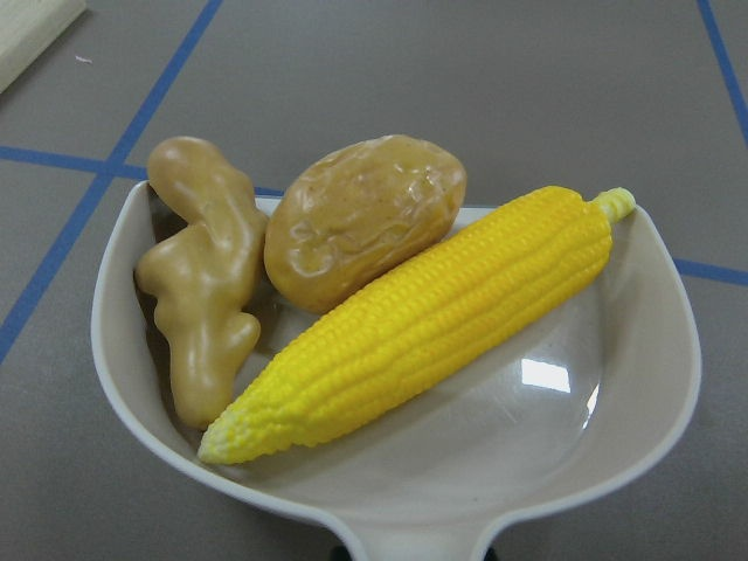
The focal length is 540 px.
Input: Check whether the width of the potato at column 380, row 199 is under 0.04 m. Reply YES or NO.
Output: NO.
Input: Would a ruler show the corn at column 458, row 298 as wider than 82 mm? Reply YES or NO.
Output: NO.
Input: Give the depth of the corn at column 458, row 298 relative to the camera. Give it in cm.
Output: Around 20.0 cm.
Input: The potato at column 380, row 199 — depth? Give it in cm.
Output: Around 21.2 cm.
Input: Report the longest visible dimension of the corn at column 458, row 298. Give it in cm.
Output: Around 20.8 cm.
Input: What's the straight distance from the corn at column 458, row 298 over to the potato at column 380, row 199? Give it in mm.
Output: Around 49 mm.
